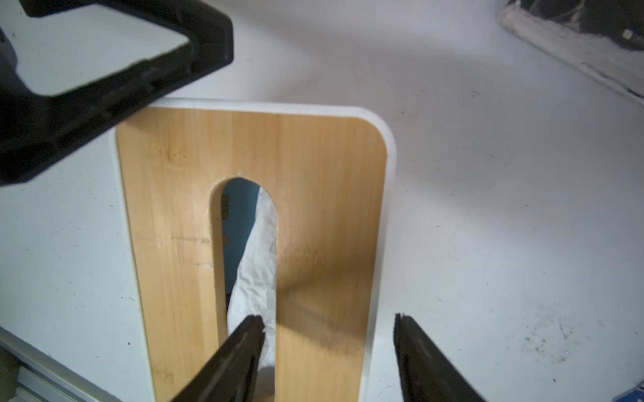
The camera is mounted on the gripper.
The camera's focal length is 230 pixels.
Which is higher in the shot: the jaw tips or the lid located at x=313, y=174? the lid located at x=313, y=174
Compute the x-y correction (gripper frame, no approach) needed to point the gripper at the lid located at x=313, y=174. left: 5 mm / up: 58 mm
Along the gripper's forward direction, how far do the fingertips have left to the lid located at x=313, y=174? 16 mm
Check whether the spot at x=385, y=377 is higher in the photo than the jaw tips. no
